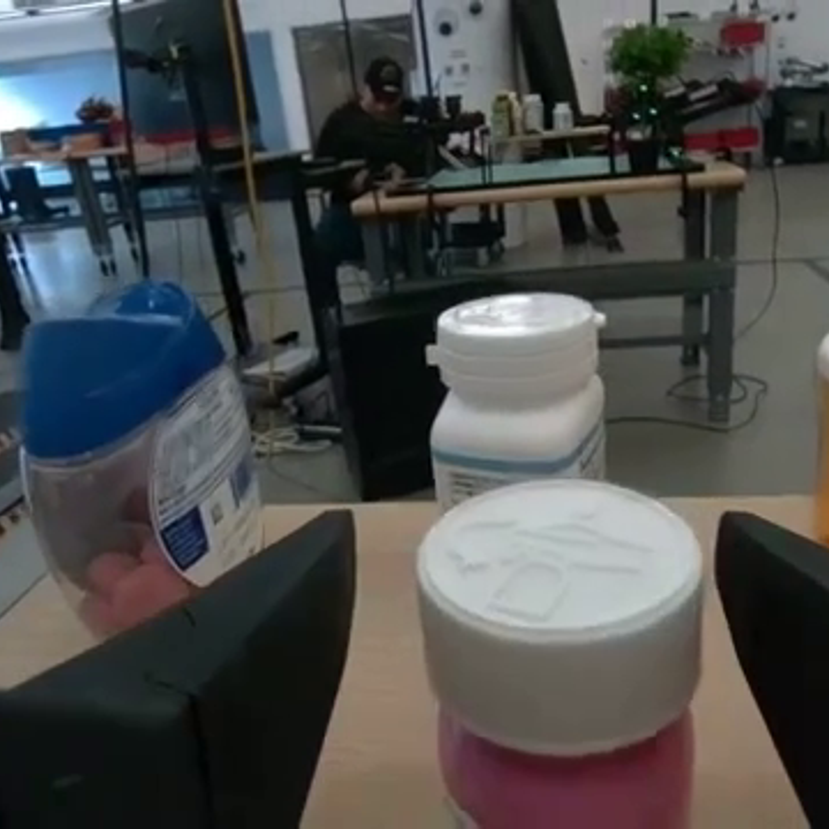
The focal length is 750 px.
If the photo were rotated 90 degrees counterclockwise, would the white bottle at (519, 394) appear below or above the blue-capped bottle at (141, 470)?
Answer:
above
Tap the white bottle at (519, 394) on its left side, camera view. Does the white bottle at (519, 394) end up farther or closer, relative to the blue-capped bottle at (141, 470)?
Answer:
farther
